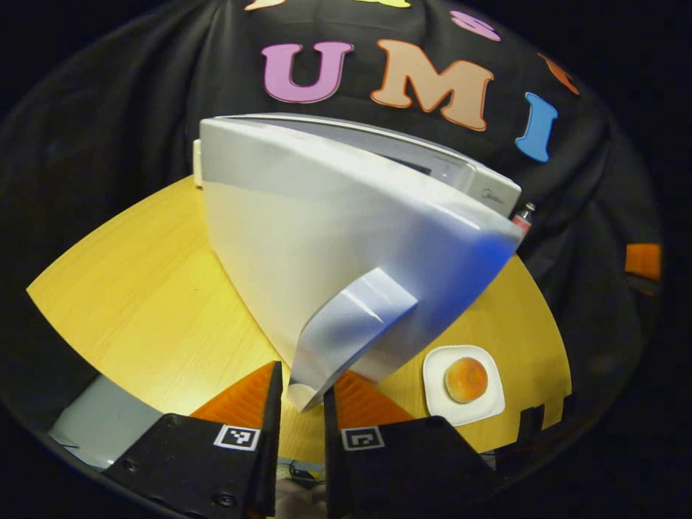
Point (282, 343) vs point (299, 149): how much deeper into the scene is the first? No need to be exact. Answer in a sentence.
Relative to point (299, 149), point (282, 343) is further back by 4 in.
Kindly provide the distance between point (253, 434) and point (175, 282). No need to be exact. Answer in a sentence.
The straight-line distance between point (253, 434) and point (175, 282) is 13 in.
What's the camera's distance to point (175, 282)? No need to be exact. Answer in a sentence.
Point (175, 282) lies at roughly 11 in from the camera.
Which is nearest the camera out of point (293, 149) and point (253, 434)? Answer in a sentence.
Of point (293, 149) and point (253, 434), the one in front from the camera's view is point (253, 434).
